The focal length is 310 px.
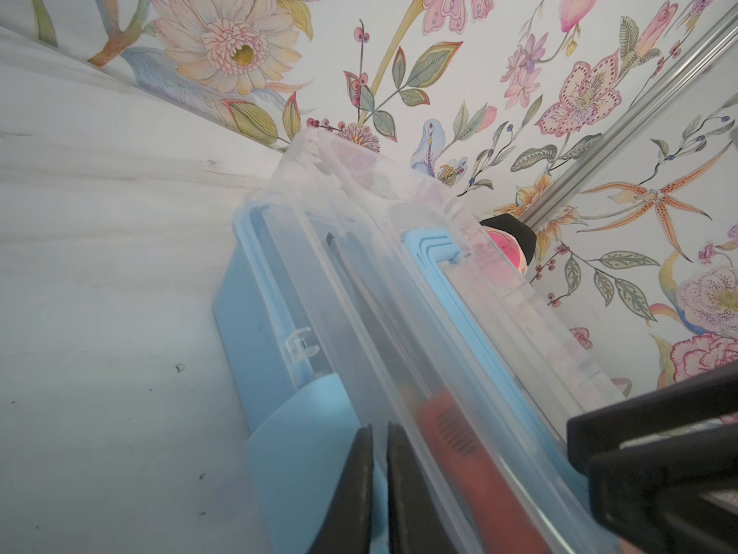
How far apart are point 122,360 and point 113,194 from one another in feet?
0.389

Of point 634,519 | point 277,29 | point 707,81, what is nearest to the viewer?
point 634,519

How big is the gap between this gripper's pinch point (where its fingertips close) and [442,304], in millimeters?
54

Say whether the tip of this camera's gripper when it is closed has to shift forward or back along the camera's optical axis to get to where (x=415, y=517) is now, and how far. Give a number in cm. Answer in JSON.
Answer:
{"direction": "back", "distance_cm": 3.3}

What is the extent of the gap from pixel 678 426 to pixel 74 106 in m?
0.397

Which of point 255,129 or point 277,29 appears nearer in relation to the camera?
point 277,29

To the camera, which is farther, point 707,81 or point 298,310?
point 707,81

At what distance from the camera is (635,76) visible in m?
0.534

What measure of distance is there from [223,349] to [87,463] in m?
0.073

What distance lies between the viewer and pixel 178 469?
0.146 meters

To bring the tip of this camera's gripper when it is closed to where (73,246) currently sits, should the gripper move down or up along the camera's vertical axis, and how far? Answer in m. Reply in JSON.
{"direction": "up", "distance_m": 0.065}

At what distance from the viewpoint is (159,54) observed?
33.1cm

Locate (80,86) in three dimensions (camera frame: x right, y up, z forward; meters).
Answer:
(-0.240, 0.148, 0.265)

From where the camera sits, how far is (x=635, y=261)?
1.852 feet

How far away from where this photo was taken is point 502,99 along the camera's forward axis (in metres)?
0.486

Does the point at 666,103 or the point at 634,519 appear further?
the point at 666,103

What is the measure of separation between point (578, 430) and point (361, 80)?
0.427m

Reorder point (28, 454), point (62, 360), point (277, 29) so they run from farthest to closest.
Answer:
point (277, 29), point (62, 360), point (28, 454)

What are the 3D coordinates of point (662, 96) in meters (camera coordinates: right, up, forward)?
(0.557, 0.319, 0.556)

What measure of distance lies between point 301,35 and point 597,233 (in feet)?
2.086

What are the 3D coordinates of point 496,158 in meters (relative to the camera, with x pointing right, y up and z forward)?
(0.241, 0.209, 0.571)

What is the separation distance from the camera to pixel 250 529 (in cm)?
14.7

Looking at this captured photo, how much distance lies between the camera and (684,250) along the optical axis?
1.687 ft

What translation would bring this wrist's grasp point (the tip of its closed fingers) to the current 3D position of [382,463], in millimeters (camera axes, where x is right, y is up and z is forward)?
(1, -7, 5)

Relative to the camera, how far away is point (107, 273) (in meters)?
0.182

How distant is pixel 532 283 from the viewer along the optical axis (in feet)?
2.330
